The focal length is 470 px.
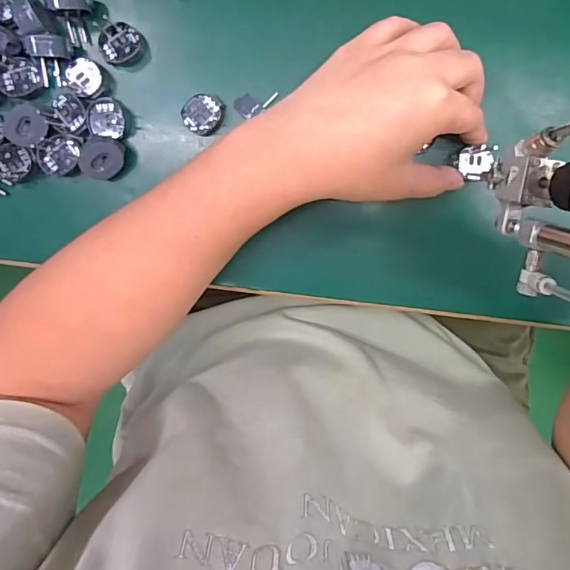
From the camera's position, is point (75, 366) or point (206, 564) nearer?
point (206, 564)

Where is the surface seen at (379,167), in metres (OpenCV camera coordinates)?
(0.054, -0.069, 0.259)

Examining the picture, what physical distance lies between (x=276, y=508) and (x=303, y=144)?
19.6cm

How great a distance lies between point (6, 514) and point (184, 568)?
3.60 inches

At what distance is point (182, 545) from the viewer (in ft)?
0.806

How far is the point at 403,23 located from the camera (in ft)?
0.889

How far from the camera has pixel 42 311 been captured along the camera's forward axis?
0.301 m

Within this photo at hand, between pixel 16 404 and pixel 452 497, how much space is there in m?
0.260

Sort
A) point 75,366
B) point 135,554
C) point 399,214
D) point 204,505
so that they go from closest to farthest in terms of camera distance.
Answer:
1. point 135,554
2. point 204,505
3. point 75,366
4. point 399,214

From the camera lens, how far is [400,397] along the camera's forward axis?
36.5 centimetres

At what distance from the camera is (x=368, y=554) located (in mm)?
261

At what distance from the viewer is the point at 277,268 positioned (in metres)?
0.353

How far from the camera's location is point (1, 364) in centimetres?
30.5

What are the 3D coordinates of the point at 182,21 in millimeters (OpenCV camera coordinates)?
(-70, -183, 304)

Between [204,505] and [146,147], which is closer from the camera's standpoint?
[204,505]

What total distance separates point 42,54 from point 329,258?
243 millimetres

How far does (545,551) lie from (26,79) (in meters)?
0.426

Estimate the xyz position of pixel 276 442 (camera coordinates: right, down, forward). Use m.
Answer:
(-0.004, 0.095, 0.318)

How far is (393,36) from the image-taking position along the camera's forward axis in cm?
26.5

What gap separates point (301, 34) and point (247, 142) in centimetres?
11.6

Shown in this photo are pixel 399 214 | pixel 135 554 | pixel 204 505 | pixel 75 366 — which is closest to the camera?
pixel 135 554

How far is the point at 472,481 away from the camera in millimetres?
312

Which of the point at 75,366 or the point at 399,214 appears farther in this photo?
the point at 399,214
